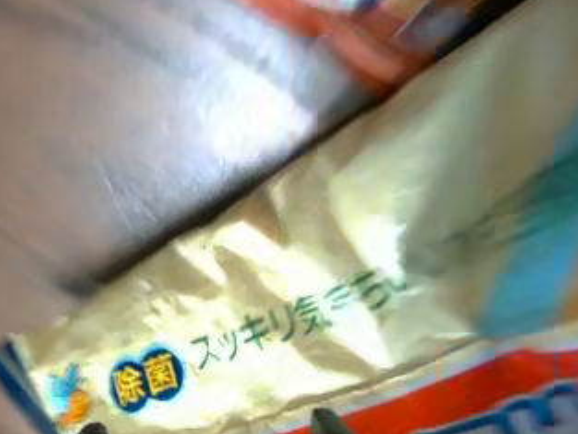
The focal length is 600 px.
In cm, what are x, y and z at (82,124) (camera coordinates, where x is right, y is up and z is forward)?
(-5.0, 2.3, 14.1)

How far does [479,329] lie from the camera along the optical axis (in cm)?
13.1

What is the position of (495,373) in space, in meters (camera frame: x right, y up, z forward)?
(0.041, -0.032, 0.128)

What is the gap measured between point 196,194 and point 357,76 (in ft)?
0.157

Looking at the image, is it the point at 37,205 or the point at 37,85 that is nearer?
the point at 37,85

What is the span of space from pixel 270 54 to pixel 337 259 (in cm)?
4.4

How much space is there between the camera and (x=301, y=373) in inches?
5.49

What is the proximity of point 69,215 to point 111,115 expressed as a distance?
3.6 centimetres

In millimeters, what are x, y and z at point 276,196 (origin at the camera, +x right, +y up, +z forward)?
(-3, 4, 131)

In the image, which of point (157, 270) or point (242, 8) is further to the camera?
point (157, 270)

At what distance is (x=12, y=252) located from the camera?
6.77 inches

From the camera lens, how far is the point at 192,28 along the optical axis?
0.122m

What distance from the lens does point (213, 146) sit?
13.6 cm

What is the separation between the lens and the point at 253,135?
0.132m

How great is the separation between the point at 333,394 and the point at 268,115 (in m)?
0.065

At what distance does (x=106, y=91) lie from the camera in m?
0.134

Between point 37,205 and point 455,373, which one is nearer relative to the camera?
point 455,373

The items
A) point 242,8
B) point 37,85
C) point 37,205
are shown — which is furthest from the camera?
point 37,205

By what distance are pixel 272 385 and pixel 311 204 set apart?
0.149 feet

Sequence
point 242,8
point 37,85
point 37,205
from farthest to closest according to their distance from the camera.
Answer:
point 37,205 → point 37,85 → point 242,8

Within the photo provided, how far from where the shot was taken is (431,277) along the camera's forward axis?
0.128 m

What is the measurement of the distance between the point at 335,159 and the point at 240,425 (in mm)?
69

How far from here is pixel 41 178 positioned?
0.154m
